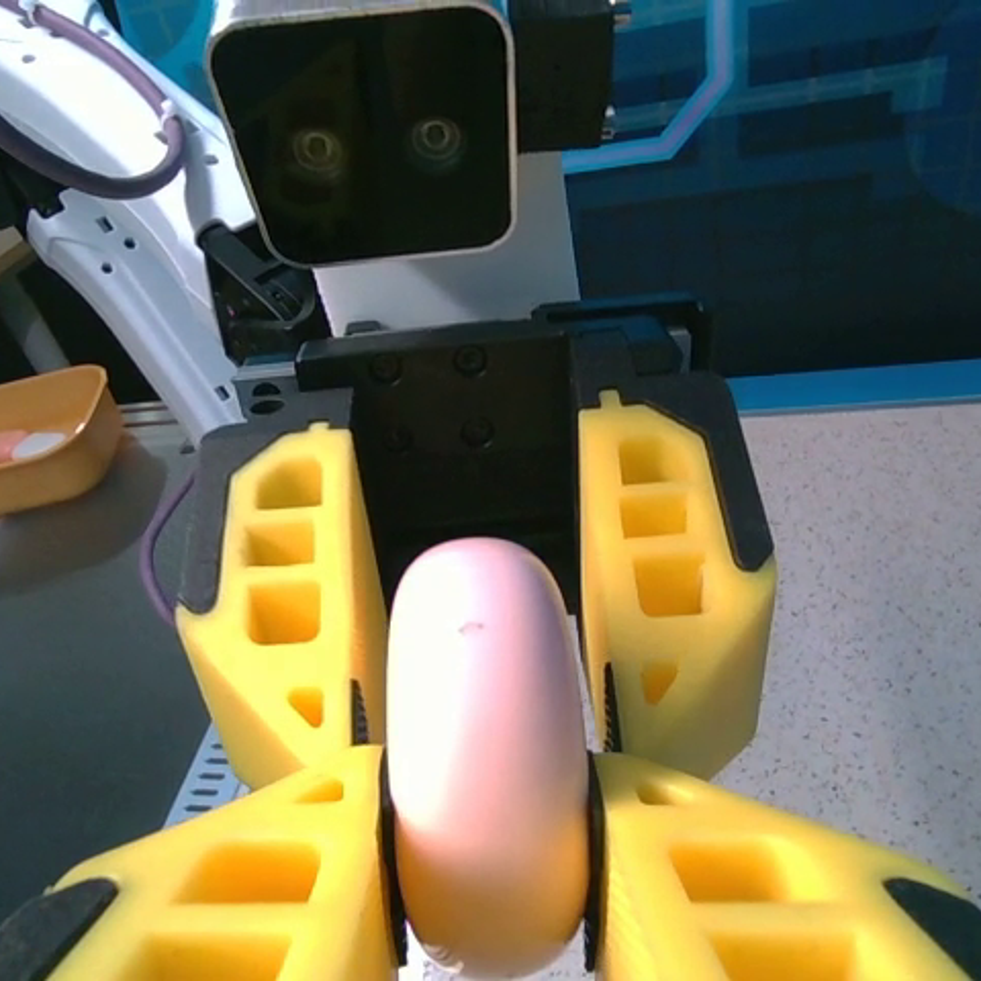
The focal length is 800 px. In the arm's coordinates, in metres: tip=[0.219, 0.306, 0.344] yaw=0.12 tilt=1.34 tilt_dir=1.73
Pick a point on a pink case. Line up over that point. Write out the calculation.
Pink case: pixel (485, 755)
Spot straight below the gripper: (495, 795)
Error right in the picture ≈ 0.003 m
Error up in the picture ≈ -0.008 m, ignoring height (the point only appears above the landing spot because of the viewpoint)
Picture right, in the arm's axes = (cos(yaw), sin(yaw)) = (cos(0.12), sin(0.12)) = (0.993, 0.120)
Picture up, in the arm's axes = (-sin(yaw), cos(yaw)) = (-0.120, 0.993)
Move = error right × picture right + error up × picture up = 0.003 × (0.993, 0.120) + (-0.008) × (-0.120, 0.993) = (0.004, -0.008) m
Goal = tip + move = (0.219, 0.306) + (0.004, -0.008) = (0.223, 0.298) m
Length of the move = √(0.004² + (-0.008)²) = 0.009 m
Lined up before the move (within 0.02 m)? 0.009 < 0.02, so yes
